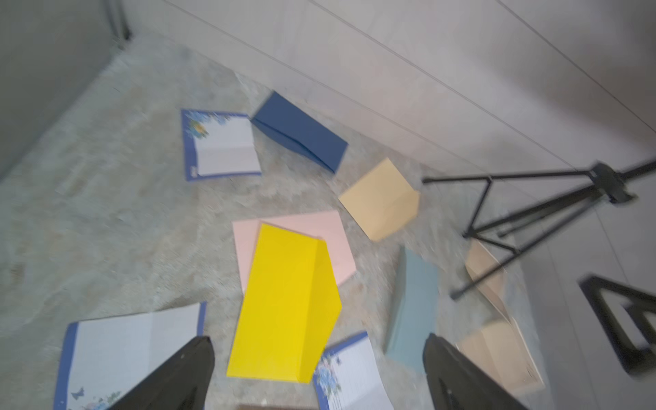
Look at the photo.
how far away is the yellow envelope seen at column 284, row 301 from the camera in this shot
[centimeters] A rough figure will do. 38 cm, roughly.
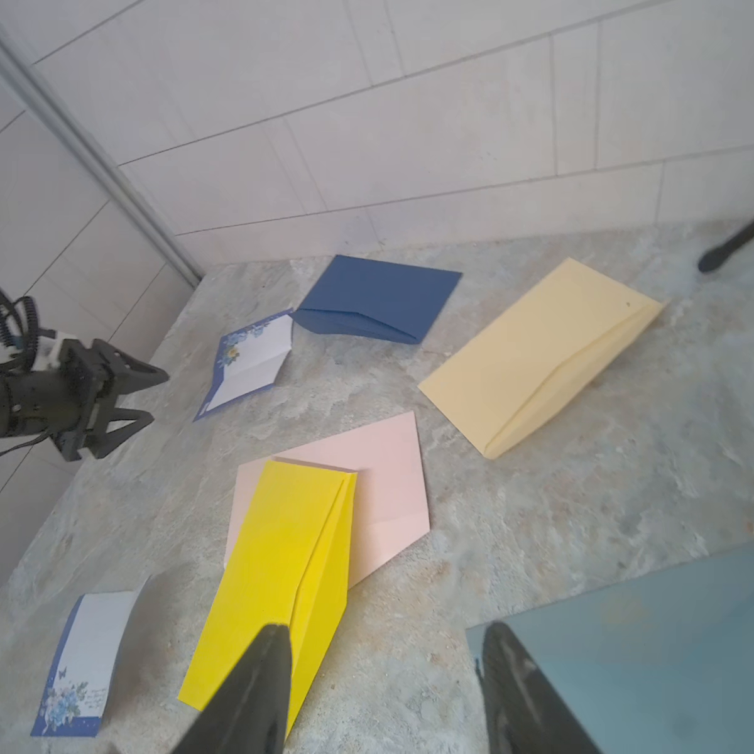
how far away is the grey-blue envelope seen at column 710, row 651 from the camera in this shot
[centimeters] A rough figure will do. 27 cm, roughly.
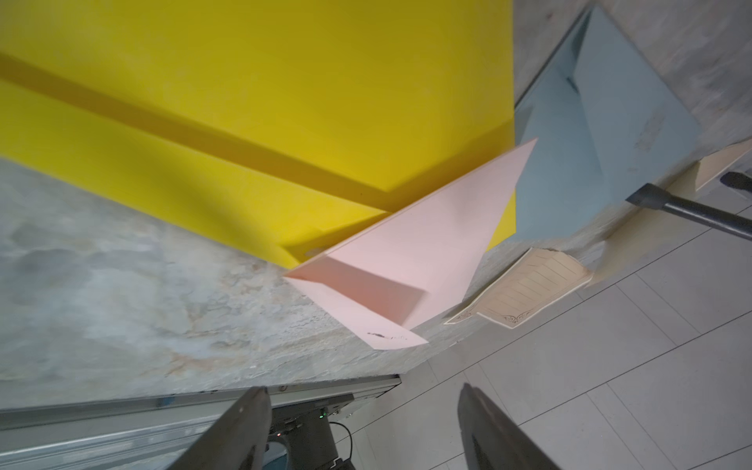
how far away is the yellow envelope seen at column 243, row 101 from the camera in this shot
[centimeters] A rough figure will do. 6 cm, roughly.
